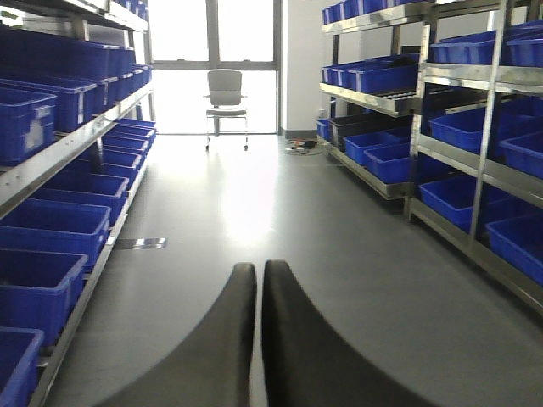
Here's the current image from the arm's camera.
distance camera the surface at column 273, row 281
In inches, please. 4.0in
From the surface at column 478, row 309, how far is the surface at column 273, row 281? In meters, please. 1.946m
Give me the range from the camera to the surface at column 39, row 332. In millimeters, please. 1001mm
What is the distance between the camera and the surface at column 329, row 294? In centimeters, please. 187.4cm
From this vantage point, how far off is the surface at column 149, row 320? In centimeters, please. 167.9cm
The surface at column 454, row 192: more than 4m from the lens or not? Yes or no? No
